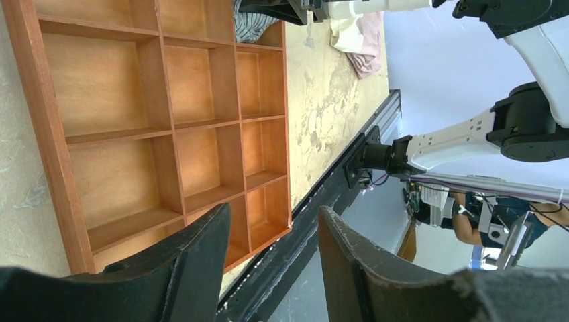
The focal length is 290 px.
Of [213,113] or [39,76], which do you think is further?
[213,113]

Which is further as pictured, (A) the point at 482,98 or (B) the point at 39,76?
(A) the point at 482,98

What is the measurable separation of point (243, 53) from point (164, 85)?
15.2cm

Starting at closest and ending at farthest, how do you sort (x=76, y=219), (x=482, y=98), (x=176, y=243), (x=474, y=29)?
(x=176, y=243) < (x=76, y=219) < (x=474, y=29) < (x=482, y=98)

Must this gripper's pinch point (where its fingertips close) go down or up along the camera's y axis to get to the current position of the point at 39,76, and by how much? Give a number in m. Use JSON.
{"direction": "up", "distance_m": 0.080}

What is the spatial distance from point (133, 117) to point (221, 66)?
0.359 ft

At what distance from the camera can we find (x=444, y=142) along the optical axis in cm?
51.0

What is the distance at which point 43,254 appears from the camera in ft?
0.776

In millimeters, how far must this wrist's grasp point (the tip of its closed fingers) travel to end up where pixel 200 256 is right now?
57

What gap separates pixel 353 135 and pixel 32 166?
579mm

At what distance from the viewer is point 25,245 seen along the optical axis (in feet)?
0.745

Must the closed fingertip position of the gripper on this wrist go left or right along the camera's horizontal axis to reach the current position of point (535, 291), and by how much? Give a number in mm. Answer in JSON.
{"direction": "right", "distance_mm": 35}

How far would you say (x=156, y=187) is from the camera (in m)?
0.305

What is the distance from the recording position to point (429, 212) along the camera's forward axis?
4.955 ft

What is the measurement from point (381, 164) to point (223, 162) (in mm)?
430

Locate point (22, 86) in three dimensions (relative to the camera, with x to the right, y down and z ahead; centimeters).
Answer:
(-19.8, -5.7, 21.4)

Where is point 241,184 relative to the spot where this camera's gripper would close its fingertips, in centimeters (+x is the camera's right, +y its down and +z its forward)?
(-4.8, 0.2, 19.9)

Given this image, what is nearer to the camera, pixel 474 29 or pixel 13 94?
pixel 13 94

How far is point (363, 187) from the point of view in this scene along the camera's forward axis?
746 millimetres

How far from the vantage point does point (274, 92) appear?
1.292 ft

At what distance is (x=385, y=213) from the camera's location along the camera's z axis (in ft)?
3.025

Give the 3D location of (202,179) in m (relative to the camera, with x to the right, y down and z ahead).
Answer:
(-0.104, 0.021, 0.352)

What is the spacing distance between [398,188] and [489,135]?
1.981 ft

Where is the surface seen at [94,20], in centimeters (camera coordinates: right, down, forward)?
(-16.4, -12.0, 24.2)

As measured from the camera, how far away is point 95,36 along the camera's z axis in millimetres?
238

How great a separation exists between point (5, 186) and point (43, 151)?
37mm

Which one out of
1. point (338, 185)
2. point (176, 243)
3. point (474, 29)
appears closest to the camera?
point (176, 243)
